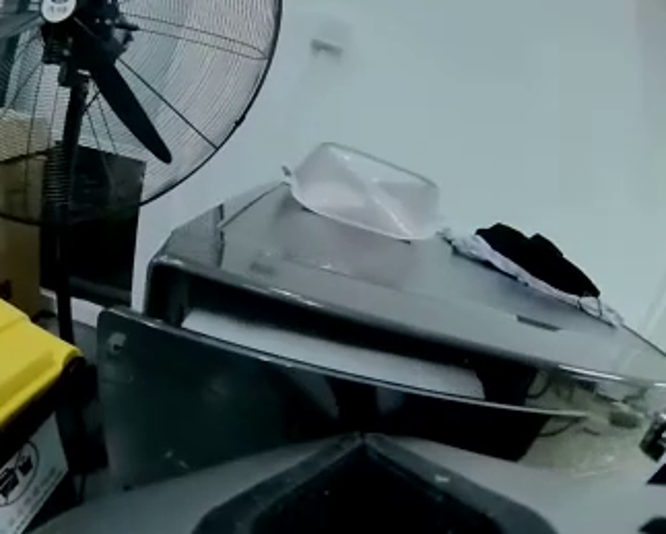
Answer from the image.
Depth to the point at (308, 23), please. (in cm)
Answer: Maybe 71.0 cm.
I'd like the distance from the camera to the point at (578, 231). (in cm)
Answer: Maybe 96.9 cm.
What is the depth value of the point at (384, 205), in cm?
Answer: Depth: 35.2 cm.
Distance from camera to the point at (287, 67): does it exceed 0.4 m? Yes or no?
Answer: Yes
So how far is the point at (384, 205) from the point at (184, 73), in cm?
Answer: About 51.1 cm.
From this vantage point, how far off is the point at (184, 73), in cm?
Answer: Looks like 53.9 cm.
